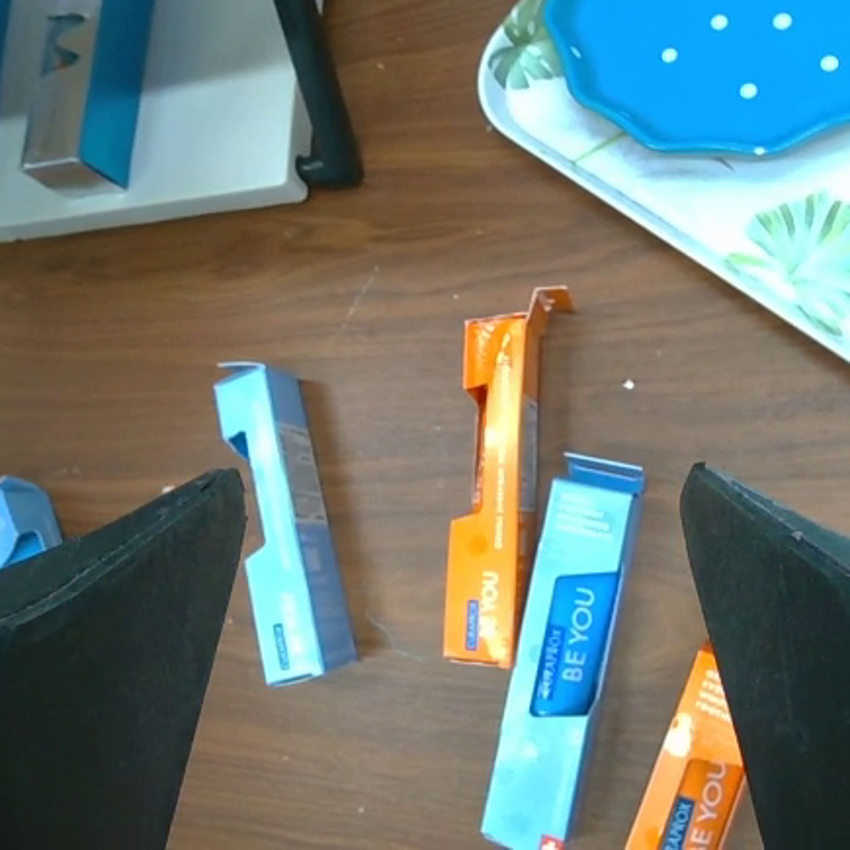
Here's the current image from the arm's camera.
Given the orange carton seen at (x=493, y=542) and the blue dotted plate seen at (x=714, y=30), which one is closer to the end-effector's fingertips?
orange carton
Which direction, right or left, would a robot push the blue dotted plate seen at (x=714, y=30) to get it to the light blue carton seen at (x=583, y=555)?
left
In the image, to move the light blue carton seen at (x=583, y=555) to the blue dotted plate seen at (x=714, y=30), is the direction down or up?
up
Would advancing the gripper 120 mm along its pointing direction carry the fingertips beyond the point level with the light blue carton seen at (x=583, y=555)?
Yes.
